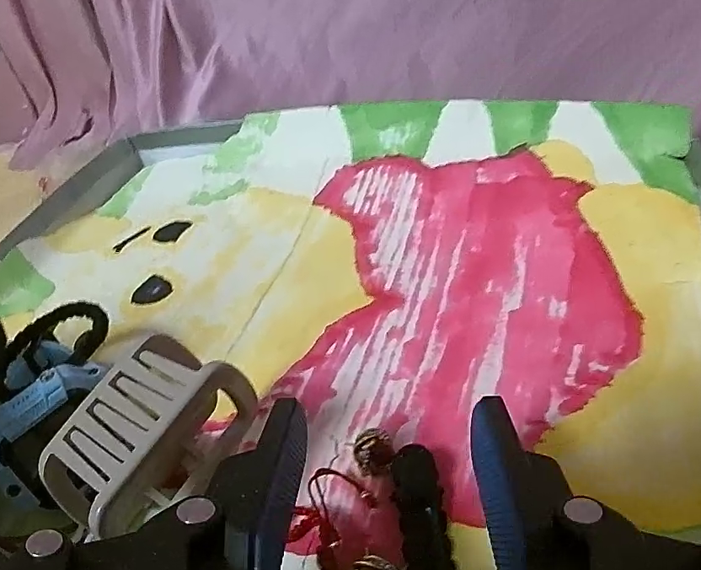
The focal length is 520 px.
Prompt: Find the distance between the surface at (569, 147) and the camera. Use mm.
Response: 219 millimetres

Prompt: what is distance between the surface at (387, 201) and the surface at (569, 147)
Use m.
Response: 0.090 metres

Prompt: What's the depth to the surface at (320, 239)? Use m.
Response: 0.238 metres

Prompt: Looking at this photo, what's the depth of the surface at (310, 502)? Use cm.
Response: 14.2 centimetres

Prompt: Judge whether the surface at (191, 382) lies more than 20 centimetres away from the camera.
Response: no

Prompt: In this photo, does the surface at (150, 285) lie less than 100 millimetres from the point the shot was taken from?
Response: no

